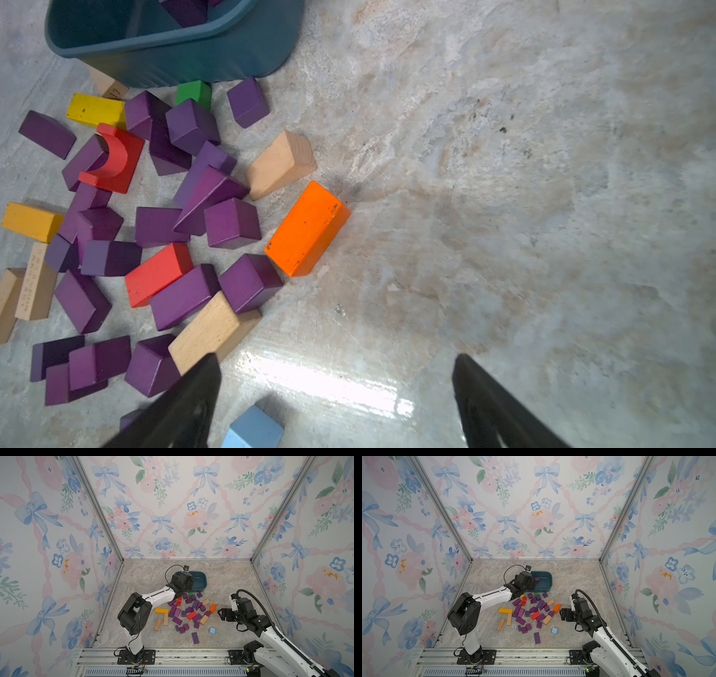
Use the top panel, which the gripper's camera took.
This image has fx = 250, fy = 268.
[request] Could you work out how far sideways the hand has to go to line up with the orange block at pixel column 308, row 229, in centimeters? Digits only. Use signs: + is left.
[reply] 2.8
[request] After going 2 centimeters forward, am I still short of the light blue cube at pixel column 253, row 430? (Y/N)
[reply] Y
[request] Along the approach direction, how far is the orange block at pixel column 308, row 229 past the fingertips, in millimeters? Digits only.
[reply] 110
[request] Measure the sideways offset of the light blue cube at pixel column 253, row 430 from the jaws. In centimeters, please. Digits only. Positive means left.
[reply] 6.8
